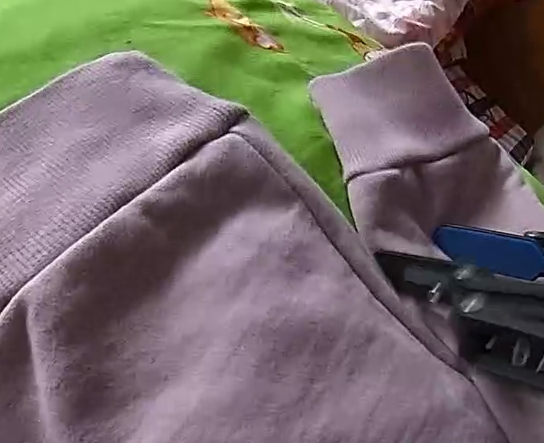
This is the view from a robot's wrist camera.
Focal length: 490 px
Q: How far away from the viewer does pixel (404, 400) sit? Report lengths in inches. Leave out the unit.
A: 4.8
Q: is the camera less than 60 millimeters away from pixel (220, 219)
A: no
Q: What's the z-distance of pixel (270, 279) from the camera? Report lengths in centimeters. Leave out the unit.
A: 12.9
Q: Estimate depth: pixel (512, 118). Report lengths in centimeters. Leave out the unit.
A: 144.9
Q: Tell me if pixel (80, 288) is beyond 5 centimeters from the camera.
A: yes
